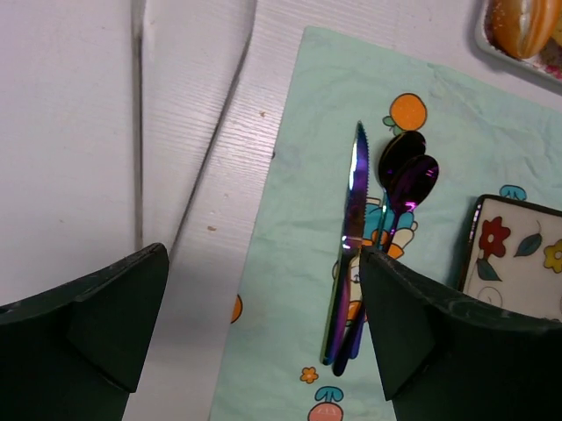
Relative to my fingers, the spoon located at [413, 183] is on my right.
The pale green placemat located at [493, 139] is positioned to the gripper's right.
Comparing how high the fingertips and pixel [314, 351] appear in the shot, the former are higher.
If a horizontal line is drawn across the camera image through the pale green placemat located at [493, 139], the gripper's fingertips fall below it.
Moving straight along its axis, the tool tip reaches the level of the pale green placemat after 0.181 meters.
